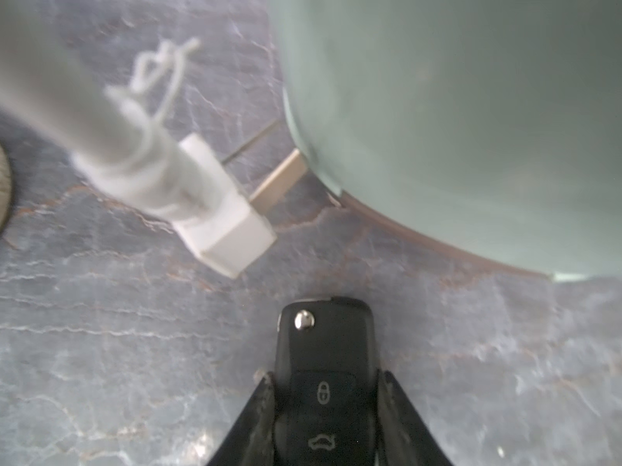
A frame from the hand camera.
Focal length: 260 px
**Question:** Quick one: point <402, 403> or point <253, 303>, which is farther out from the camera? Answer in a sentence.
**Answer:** My answer is point <253, 303>.

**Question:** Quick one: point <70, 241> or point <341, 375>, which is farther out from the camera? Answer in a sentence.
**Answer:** My answer is point <70, 241>.

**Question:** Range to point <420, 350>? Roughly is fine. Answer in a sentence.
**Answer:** Point <420, 350> sits about 96 mm away.

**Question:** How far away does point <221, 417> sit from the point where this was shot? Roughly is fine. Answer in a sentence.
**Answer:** That's 99 mm.

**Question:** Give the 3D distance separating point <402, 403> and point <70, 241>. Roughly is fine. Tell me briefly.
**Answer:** Around 135 mm.

